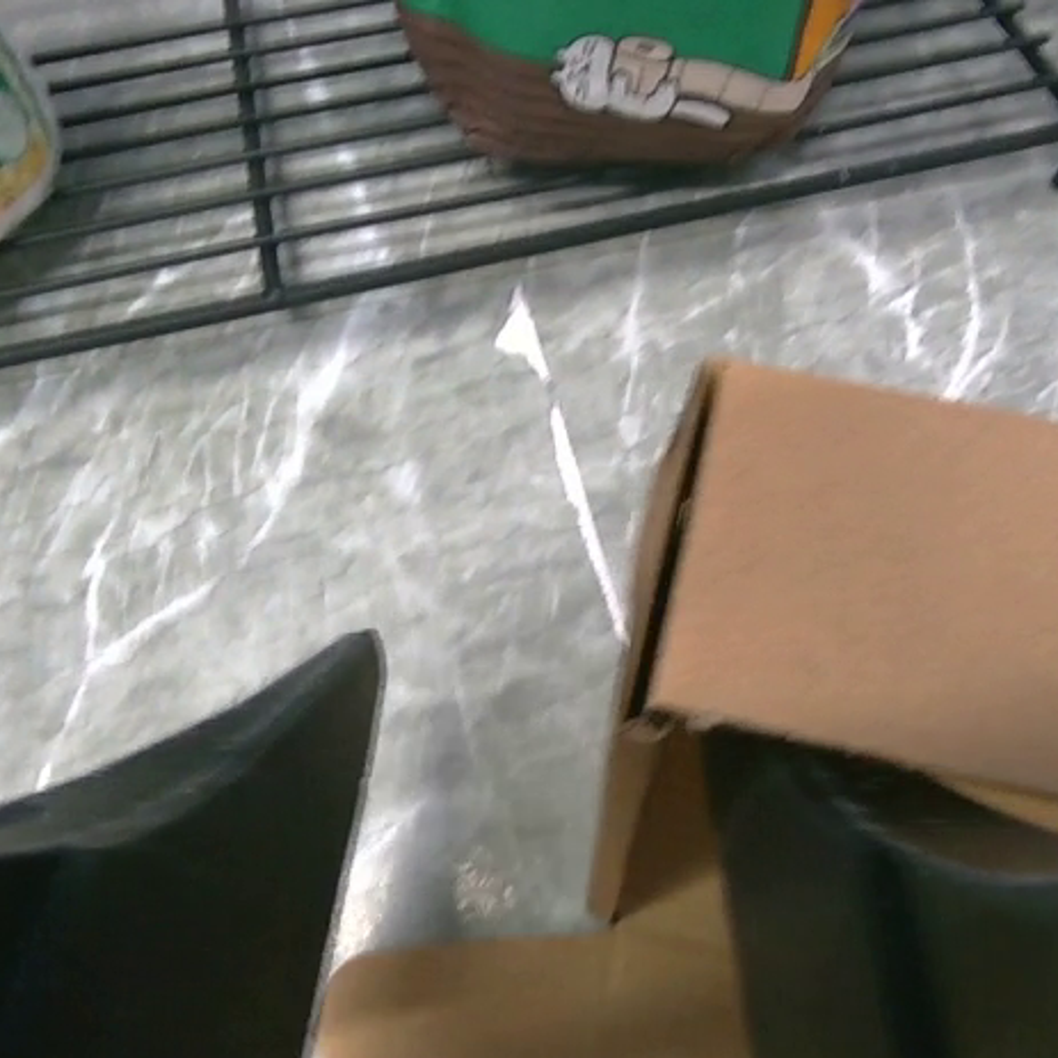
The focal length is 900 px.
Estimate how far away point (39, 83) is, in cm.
21.5
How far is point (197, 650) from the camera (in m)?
0.19
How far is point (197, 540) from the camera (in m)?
0.20
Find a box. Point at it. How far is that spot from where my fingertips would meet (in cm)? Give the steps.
Where the fingertips would meet: at (537, 660), depth ≈ 14.9 cm
Box: at (1024, 629), depth ≈ 8.6 cm
Forward = object depth - fingertip depth = 8.6 - 14.9 = -6.3 cm
Right of the fingertips ≈ 5.0 cm
Down from the fingertips ≈ -1.0 cm
Total distance = √(forward² + right² + down²) = √((-6.3)² + 5.0² + (-1.0)²) = 8.1 cm
